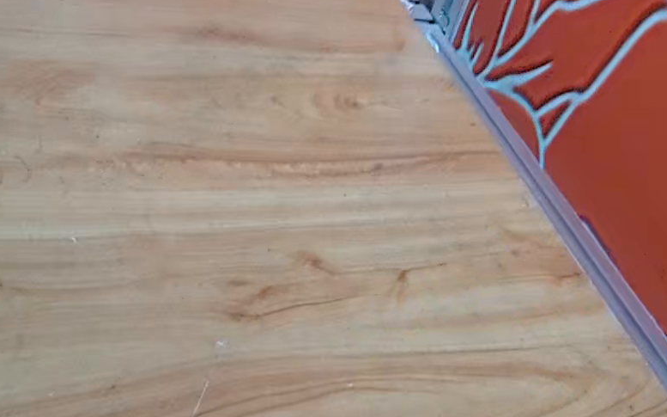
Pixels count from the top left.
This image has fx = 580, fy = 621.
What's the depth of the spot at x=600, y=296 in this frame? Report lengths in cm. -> 28.0 cm
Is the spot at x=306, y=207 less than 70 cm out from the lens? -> yes
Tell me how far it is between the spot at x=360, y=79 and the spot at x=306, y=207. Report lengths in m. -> 0.122 m
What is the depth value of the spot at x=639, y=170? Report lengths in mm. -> 361 mm
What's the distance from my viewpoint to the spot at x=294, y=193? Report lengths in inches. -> 10.9 in
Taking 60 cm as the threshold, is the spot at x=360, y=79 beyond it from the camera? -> no
